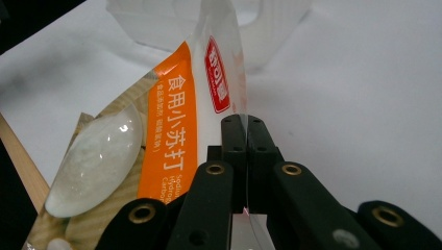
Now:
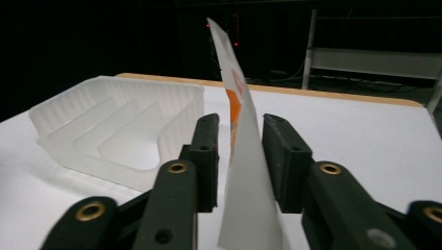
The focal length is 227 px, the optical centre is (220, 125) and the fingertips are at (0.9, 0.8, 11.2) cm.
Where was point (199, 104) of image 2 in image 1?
out of view
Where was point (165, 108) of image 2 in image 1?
out of view
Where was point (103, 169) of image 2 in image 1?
[179, 34]
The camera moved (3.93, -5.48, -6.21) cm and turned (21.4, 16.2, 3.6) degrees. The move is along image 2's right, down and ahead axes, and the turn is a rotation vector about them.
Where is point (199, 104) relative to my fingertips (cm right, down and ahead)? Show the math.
Same point in image 1: out of view, so can't triangulate
Estimated depth ~ 31.0 cm
Right of the camera = (x - centre x) * depth / focal length = (199 - 220) * 31.0 / 227 = -2.9 cm
Down from the camera = (y - centre y) * depth / focal length = (104 - 125) * 31.0 / 227 = -2.9 cm
Offset = (right, down, depth) - fingertips = (-2.9, -2.9, 31.0) - (0.9, 0.8, 11.2) = (-3.8, -3.7, 19.8) cm
Would closing now pinch that exact spot? no
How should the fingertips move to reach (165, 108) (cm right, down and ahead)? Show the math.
Same point in image 1: out of view, so can't triangulate
Estimated depth ~ 36.2 cm
Right of the camera = (x - centre x) * depth / focal length = (165 - 220) * 36.2 / 227 = -8.8 cm
Down from the camera = (y - centre y) * depth / focal length = (108 - 125) * 36.2 / 227 = -2.7 cm
Offset = (right, down, depth) - fingertips = (-8.8, -2.7, 36.2) - (0.9, 0.8, 11.2) = (-9.7, -3.5, 25.0) cm
Would closing now pinch that exact spot? no
